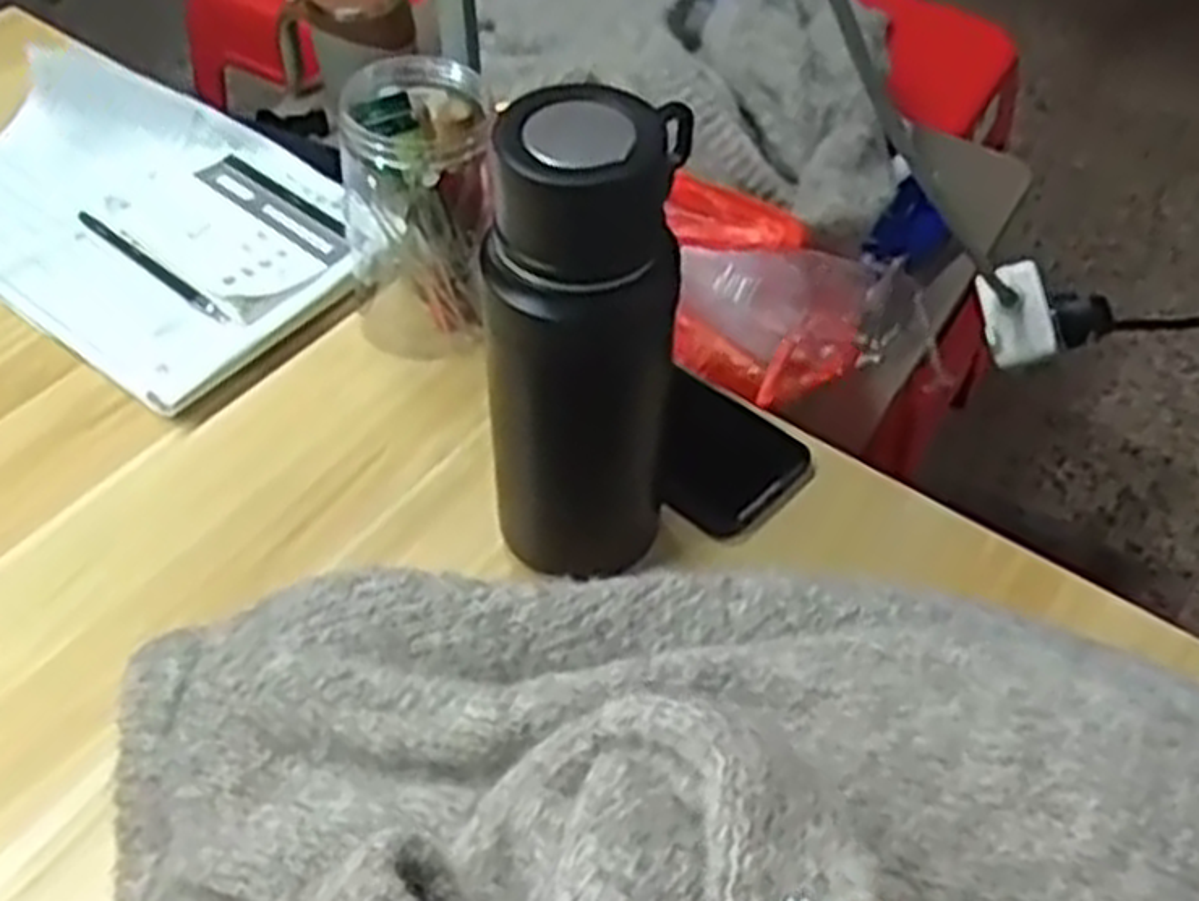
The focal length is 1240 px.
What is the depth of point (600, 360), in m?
0.529
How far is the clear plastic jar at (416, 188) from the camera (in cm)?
70.3
